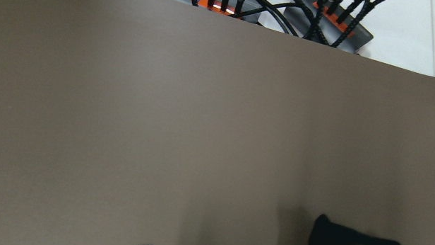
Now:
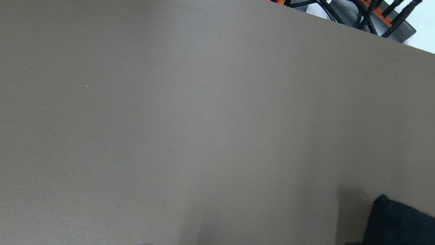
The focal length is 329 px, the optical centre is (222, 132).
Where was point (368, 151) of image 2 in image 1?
[313, 166]
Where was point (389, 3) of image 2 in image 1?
[344, 9]
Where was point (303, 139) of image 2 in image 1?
[244, 156]
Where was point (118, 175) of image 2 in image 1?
[40, 204]
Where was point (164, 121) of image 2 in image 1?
[93, 142]
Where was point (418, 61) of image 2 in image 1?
[367, 71]
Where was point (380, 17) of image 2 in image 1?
[335, 24]
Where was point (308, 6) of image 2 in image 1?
[261, 14]
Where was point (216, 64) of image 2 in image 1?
[153, 79]
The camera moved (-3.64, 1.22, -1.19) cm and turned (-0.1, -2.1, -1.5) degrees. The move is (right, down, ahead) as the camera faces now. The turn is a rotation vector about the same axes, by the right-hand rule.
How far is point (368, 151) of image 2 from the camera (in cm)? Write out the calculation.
In image 1: (313, 166)
Lens distortion: small
With the camera's turn undone = (313, 166) rotated by (0.1, 2.1, 1.5) degrees = (325, 168)
Parallax in x = 325 - 368 = -43 px
Pixels from centre = 325 - 222 = 103 px
Depth = (focal length * move right - pixels from centre * move ahead) / parallax = (329 * (-3.64) - 103 * (-1.19)) / (-43) = (-1197.56 - (-122.57)) / (-43) = -1074.99 / (-43) = 25.0 cm
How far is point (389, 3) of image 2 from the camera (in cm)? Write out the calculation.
In image 1: (344, 9)
Lens distortion: small
With the camera's turn undone = (344, 9) rotated by (0.1, 2.1, 1.5) degrees = (361, 10)
Parallax in x = 361 - 389 = -28 px
Pixels from centre = 361 - 222 = 139 px
Depth = (focal length * move right - pixels from centre * move ahead) / parallax = (329 * (-3.64) - 139 * (-1.19)) / (-28) = (-1197.56 - (-165.41)) / (-28) = -1032.15 / (-28) = 36.9 cm
